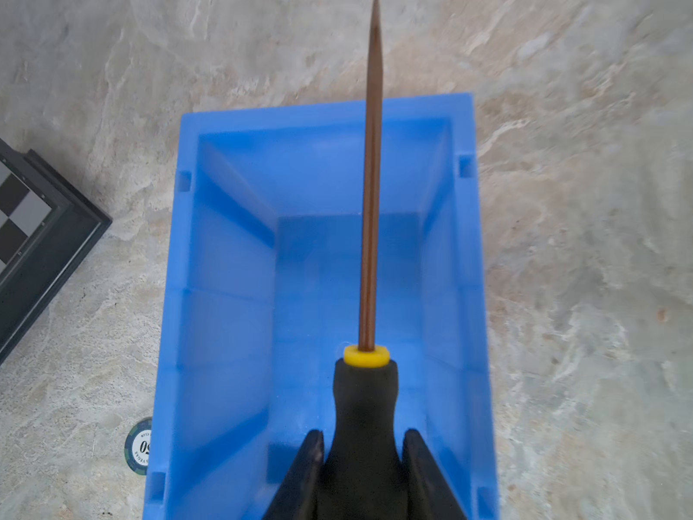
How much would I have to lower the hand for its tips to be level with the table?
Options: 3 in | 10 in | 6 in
6 in
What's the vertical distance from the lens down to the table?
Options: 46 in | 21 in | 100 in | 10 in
10 in
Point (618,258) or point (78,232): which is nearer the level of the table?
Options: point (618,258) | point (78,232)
point (618,258)
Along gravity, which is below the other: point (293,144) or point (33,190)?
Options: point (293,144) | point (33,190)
point (33,190)
